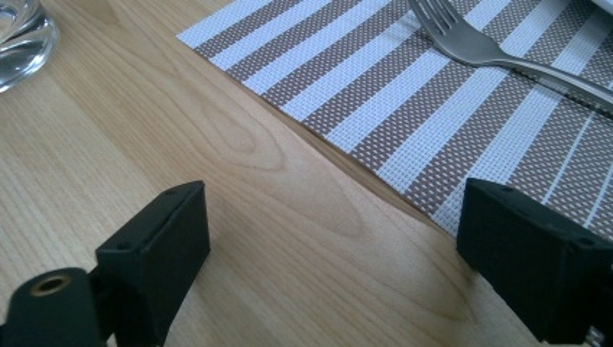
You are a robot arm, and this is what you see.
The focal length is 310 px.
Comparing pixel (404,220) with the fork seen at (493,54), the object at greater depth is the fork seen at (493,54).
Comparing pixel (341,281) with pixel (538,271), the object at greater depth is pixel (341,281).
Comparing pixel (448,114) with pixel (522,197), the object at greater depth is pixel (448,114).
